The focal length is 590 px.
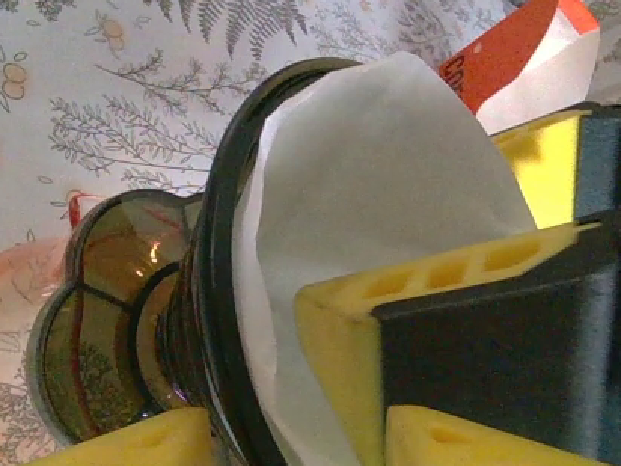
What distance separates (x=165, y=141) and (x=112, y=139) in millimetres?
30

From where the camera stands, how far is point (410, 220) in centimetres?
14.0

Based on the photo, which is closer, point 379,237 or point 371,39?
point 379,237

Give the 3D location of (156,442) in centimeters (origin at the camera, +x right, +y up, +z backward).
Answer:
(-2.1, -2.8, -7.9)

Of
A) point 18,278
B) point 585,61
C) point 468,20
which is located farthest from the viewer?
point 468,20

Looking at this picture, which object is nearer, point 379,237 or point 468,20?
point 379,237

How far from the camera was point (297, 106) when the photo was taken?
4.14 inches

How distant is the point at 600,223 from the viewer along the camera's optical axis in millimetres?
96

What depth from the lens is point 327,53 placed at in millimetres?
423

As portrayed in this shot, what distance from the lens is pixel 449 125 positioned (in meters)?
0.14

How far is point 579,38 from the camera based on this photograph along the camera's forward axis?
0.46m

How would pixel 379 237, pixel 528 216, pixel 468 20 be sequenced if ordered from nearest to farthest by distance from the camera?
1. pixel 379 237
2. pixel 528 216
3. pixel 468 20

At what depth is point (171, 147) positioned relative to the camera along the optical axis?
11.65 inches

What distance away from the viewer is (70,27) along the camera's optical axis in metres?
0.27

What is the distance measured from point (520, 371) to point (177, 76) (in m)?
0.27

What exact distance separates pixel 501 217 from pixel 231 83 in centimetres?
22.7

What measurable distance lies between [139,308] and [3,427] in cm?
9.3

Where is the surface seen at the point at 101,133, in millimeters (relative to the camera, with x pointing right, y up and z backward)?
(-97, 46, -268)

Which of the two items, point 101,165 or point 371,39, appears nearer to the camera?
point 101,165

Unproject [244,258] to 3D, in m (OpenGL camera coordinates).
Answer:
(-0.011, -0.004, -0.094)

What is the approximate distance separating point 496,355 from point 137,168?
0.22 metres

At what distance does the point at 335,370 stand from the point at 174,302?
0.206 ft

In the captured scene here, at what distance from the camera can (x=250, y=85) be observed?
35.3 cm
